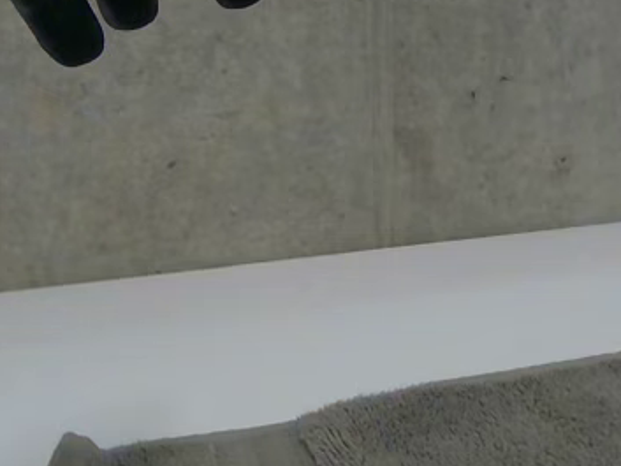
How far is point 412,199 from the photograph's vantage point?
2.338 ft

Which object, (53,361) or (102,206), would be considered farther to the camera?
(102,206)

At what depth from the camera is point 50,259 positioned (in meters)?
0.625

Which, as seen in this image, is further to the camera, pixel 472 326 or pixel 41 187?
pixel 41 187

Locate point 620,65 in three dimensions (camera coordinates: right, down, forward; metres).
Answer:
(0.346, -0.187, 0.753)

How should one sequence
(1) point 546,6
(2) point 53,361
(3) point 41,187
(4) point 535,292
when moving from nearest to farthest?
(2) point 53,361 < (4) point 535,292 < (3) point 41,187 < (1) point 546,6

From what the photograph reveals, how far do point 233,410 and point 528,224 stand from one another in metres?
0.491

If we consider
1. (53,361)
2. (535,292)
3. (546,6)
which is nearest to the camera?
(53,361)

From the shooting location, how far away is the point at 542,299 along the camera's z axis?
51.4 centimetres

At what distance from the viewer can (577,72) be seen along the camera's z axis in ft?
2.426

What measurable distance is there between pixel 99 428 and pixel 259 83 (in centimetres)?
37.9

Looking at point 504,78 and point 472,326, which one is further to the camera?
point 504,78

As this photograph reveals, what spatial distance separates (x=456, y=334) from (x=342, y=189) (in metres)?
0.267

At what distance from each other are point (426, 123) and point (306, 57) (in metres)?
0.142

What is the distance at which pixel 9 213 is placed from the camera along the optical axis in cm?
60.8

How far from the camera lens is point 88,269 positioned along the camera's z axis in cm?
63.5

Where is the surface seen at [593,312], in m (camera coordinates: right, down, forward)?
(0.202, 0.056, 0.481)

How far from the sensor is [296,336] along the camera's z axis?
1.539 feet

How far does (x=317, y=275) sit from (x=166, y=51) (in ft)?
0.787

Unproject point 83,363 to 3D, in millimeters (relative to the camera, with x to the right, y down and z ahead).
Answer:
(-144, 83, 447)

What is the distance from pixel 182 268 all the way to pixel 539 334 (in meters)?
0.346

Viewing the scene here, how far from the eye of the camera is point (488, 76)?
710mm

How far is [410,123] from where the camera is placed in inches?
27.41
